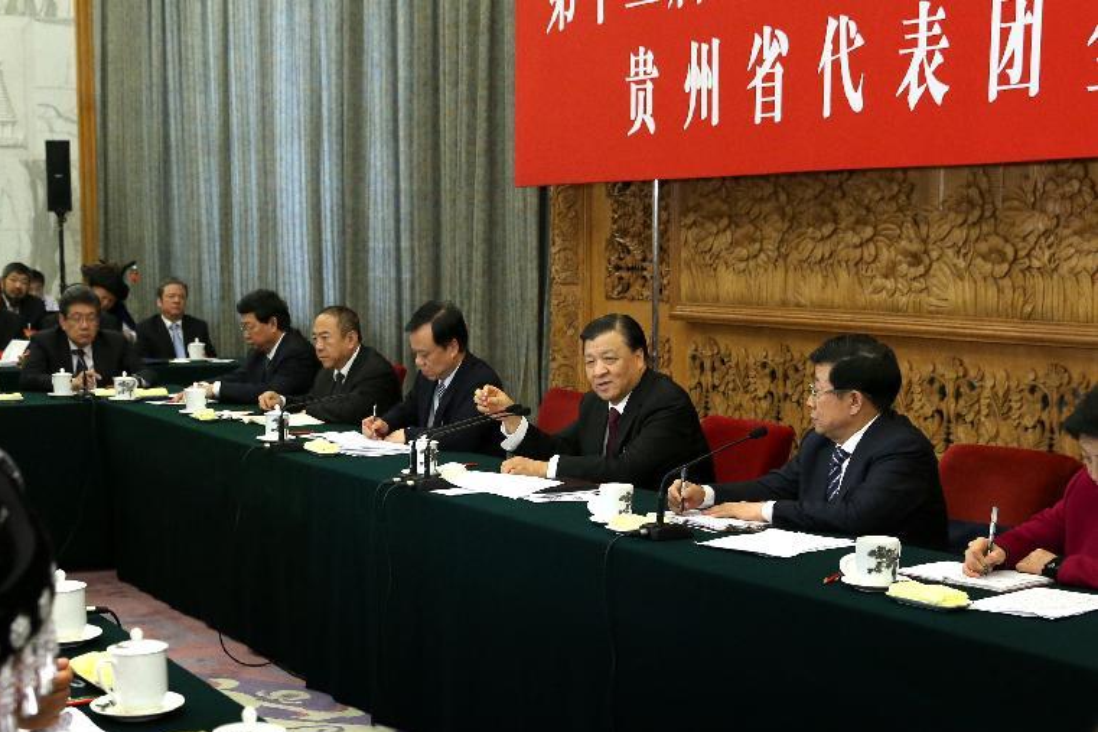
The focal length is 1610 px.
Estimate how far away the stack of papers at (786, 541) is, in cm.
332.8
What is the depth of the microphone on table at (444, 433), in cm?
420.3
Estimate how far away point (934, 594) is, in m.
2.746
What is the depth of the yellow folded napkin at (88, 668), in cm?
247.5
